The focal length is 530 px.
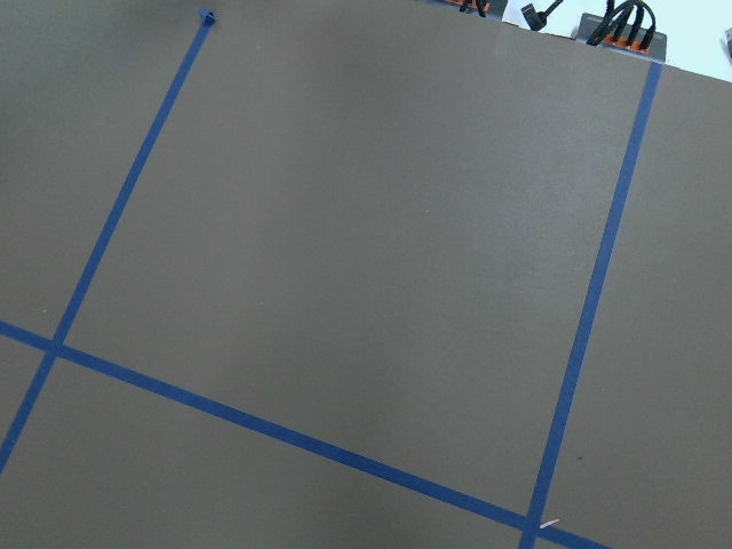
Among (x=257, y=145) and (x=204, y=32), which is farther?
(x=204, y=32)

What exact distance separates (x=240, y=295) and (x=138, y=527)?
187 mm

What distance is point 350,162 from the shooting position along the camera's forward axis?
1.492 feet

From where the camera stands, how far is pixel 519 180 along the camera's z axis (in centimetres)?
44.3

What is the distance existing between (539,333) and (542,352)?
0.049 feet

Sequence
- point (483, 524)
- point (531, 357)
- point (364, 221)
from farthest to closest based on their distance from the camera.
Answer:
point (364, 221) → point (531, 357) → point (483, 524)

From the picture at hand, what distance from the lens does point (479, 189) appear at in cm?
44.3

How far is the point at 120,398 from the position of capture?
41.5cm

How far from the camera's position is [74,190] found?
1.513ft

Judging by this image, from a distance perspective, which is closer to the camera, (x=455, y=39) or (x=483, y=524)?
(x=483, y=524)

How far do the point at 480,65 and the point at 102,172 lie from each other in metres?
0.348

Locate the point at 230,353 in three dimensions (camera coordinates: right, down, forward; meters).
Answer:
(-0.108, 0.064, 0.419)

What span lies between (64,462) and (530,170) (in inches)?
17.22

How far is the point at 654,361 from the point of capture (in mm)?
401

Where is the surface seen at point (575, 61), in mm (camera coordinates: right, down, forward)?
(185, -187, 468)

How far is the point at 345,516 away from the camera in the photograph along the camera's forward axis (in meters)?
0.385

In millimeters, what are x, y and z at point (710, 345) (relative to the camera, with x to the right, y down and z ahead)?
(262, 56, 402)

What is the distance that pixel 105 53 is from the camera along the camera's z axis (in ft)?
1.624

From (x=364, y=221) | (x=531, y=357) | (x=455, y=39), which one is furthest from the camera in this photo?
(x=455, y=39)

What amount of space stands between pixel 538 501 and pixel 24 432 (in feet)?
1.293

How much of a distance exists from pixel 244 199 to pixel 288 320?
0.370 ft

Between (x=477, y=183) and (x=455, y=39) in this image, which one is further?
(x=455, y=39)

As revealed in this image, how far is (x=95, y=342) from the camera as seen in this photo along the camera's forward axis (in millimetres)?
427
